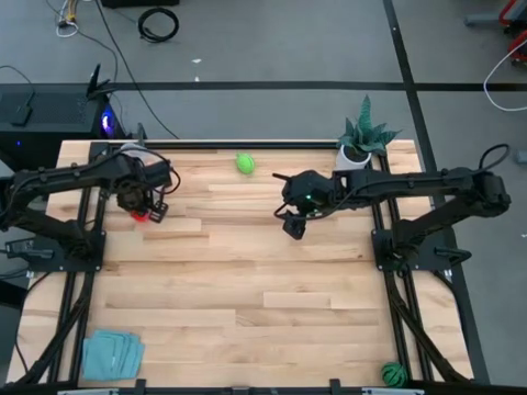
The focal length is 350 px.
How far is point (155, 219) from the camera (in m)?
0.905
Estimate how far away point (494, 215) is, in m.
0.691
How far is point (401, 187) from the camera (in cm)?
69.3
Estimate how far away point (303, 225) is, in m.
0.843
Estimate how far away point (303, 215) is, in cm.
85.5
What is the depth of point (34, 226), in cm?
78.1
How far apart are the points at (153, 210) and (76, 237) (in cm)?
20.5
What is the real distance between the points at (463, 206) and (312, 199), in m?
0.317
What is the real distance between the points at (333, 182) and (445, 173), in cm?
21.0
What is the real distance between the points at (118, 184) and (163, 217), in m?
0.187
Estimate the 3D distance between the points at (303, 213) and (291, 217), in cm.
4.1
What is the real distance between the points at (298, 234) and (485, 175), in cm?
40.2
